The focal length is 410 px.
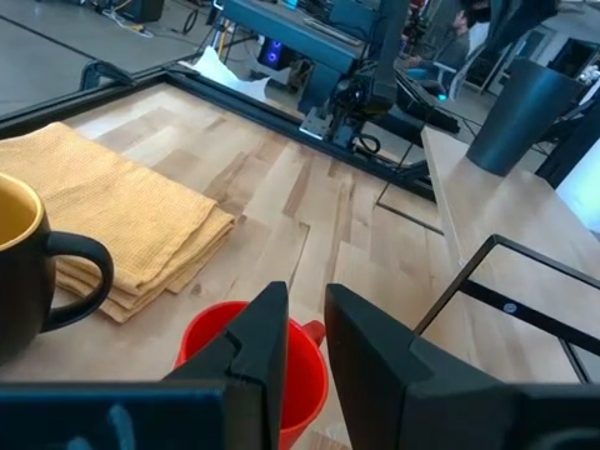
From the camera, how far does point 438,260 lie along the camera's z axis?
1.895 ft

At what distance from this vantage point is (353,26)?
120.1cm

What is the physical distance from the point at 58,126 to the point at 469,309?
1.764ft

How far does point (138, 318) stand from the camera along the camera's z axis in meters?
0.308

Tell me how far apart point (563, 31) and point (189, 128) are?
3.933 metres

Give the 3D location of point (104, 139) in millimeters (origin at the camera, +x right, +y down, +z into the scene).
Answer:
(-254, -111, 507)

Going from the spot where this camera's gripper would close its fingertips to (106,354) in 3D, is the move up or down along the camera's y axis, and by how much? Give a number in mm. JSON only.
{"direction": "down", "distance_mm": 70}

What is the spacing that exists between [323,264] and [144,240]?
0.200 meters

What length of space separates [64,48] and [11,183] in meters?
2.984

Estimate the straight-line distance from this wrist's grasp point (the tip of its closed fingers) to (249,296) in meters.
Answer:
0.280

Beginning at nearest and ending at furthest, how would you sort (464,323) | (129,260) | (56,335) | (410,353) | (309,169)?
(410,353) < (56,335) < (129,260) < (464,323) < (309,169)

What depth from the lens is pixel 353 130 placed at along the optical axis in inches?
29.92

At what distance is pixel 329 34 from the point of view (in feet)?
3.477

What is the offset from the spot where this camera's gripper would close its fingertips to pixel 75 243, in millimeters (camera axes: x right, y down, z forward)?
(-132, -10, 115)

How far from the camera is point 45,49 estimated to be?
2.494 meters

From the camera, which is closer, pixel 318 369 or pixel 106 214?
pixel 318 369

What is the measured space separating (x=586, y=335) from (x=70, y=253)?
0.326 metres

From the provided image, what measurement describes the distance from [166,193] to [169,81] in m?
0.378

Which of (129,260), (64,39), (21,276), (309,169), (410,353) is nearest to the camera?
(410,353)

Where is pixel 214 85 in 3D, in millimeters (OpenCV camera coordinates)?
(-161, -261, 748)

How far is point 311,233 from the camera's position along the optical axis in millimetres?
512

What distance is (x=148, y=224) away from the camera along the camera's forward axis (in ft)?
1.274

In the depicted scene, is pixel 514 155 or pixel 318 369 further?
pixel 514 155

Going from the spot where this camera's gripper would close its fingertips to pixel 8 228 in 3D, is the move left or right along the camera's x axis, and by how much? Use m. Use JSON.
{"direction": "left", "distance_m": 0.180}

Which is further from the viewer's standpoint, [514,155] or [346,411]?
[514,155]

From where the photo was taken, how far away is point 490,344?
0.472 meters

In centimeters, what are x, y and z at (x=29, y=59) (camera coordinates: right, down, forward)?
(-163.7, -100.3, 232.2)
